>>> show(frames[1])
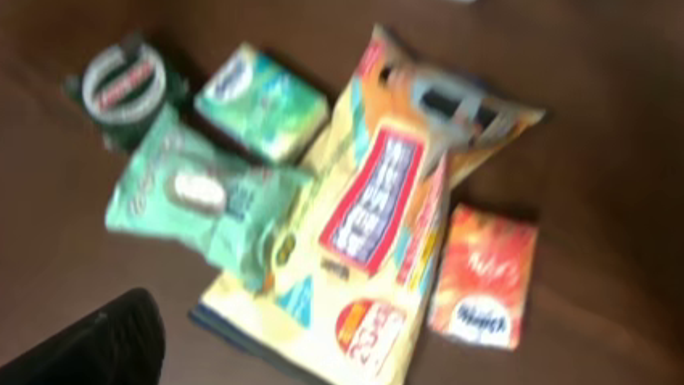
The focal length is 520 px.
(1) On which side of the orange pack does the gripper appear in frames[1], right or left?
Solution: Left
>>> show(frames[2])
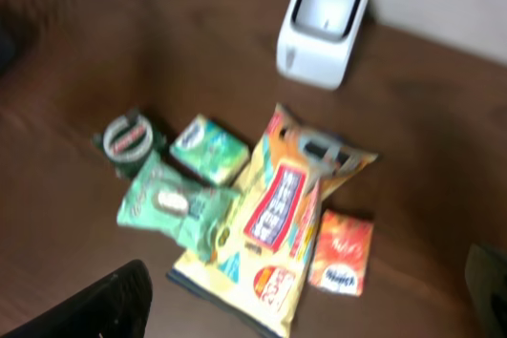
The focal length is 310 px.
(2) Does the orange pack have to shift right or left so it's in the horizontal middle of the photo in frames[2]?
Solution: Left
